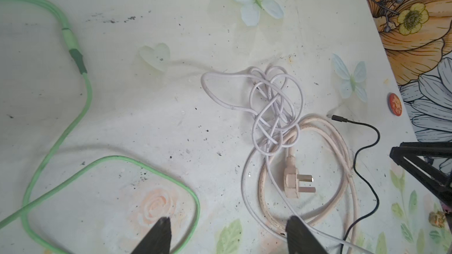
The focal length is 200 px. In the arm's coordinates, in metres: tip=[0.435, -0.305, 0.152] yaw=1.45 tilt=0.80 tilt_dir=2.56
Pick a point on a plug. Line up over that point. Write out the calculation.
Plug: pixel (292, 177)
Spot straight below the gripper: (175, 195)
Offset right in the image ≈ 0.140 m
Offset up in the image ≈ 0.015 m
Image right, in the arm's axes = (cos(yaw), sin(yaw)) = (cos(1.45), sin(1.45)) = (0.121, 0.993)
Image up, in the arm's axes = (-sin(yaw), cos(yaw)) = (-0.993, 0.121)
Move = offset right * image right + offset up * image up = 0.140 * (0.121, 0.993) + 0.015 * (-0.993, 0.121) = (0.002, 0.141) m
Goal = tip + move = (0.435, -0.305) + (0.002, 0.141) = (0.437, -0.164) m
Length of the move = sqrt(0.002^2 + 0.141^2) = 0.141 m
Already lined up (within 0.02 m)? 0.141 >= 0.02, so no
